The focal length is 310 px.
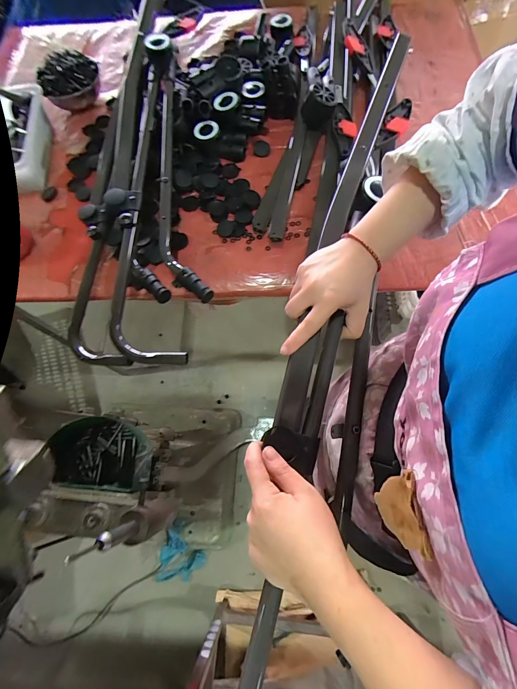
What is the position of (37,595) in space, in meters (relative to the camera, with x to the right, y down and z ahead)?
(-0.808, 0.919, 1.150)

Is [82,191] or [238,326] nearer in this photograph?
[82,191]

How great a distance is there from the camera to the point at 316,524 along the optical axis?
265 mm

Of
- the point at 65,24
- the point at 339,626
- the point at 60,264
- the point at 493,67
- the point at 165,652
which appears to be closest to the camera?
the point at 339,626

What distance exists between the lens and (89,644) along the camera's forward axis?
1097 millimetres

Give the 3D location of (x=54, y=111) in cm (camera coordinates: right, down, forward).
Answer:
(-46.9, -53.6, 72.4)

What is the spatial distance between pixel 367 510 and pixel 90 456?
42.1 cm

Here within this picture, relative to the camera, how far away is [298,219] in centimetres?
60.5

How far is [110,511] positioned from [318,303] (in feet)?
1.150

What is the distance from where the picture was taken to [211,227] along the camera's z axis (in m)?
0.607

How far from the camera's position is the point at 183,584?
3.723 ft

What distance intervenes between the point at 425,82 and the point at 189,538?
4.762 ft

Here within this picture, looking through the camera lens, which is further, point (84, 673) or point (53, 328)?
point (84, 673)

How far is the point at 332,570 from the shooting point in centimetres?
24.5

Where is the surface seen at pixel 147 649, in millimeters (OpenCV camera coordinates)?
(-374, 1030, 1060)

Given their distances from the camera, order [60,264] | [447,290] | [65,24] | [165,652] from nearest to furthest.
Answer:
[447,290] → [60,264] → [65,24] → [165,652]

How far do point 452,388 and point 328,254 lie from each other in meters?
0.240

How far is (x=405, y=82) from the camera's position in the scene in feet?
2.307

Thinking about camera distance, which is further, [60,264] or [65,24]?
[65,24]

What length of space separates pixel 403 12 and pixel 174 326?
1.250 m

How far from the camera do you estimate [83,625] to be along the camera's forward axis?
3.696 ft

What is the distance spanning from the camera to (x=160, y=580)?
1150 mm

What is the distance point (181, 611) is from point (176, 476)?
500 millimetres
